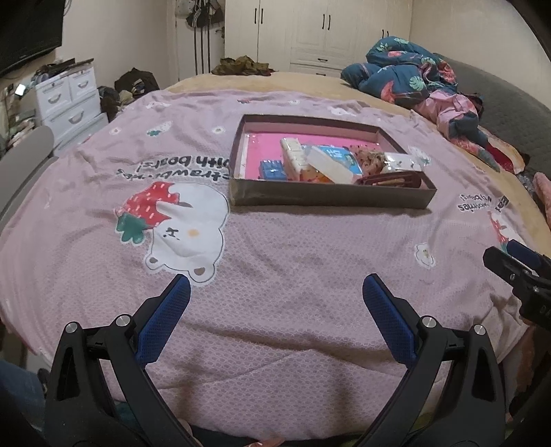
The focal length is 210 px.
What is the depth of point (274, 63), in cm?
207.2
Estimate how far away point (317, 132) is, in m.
0.412
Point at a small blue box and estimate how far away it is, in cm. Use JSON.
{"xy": [270, 170], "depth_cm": 26.5}
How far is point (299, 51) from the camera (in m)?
1.954
